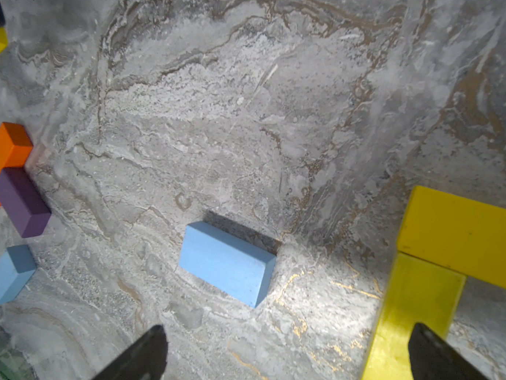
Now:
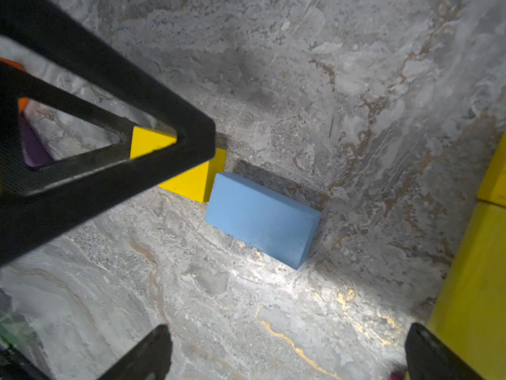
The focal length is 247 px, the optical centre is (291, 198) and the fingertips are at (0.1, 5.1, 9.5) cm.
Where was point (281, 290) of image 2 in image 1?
[247, 324]
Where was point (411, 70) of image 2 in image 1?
[339, 139]
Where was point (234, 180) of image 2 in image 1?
[201, 231]
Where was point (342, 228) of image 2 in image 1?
[294, 269]
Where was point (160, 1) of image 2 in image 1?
[139, 77]
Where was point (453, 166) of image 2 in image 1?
[376, 217]
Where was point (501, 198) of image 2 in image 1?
[405, 248]
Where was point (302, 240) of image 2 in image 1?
[257, 282]
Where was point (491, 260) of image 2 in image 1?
[403, 299]
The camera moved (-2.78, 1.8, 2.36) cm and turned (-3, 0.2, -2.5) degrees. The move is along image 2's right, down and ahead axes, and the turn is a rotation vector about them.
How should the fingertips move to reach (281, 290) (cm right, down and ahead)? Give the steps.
Match in image 1: (247, 324)
Lens distortion: small
Without the rotation = (247, 324) rotated by (3, -0.2, 2.5) degrees = (242, 306)
Parallax in x = 242 − 281 = -39 px
Pixels from centre = 242 − 291 = -49 px
Depth = (focal length × move right − pixels from centre × move ahead) ÷ parallax = (247 × (-2.78) − (-49) × 2.36) ÷ (-39) = (-686.66 − (-115.64)) ÷ (-39) = -571.02 ÷ (-39) = 14.6 cm
Right of the camera ≈ -0.6 cm
Down from the camera ≈ 5.1 cm
From the fingertips = (right, down, depth) − fingertips = (-0.6, 5.1, 14.6) − (0.1, 5.1, 9.5) = (-0.7, 0.0, 5.1) cm
Is that point where the fingertips would close? no
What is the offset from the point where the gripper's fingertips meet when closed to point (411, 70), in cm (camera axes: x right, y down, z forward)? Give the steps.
Match in image 1: (339, 139)
Lens distortion: small
Without the rotation = (339, 139) rotated by (3, -0.2, 2.5) degrees = (342, 127)
Parallax in x = 342 − 411 = -69 px
Pixels from centre = 342 − 291 = 51 px
Depth = (focal length × move right − pixels from centre × move ahead) ÷ parallax = (247 × (-2.78) − 51 × 2.36) ÷ (-69) = (-686.66 − 120.36) ÷ (-69) = -807.02 ÷ (-69) = 11.7 cm
Right of the camera ≈ 5.7 cm
Down from the camera ≈ -5.7 cm
From the fingertips = (right, down, depth) − fingertips = (5.7, -5.7, 11.7) − (0.1, 5.1, 9.5) = (5.6, -10.8, 2.2) cm
Is that point where the fingertips would close? no
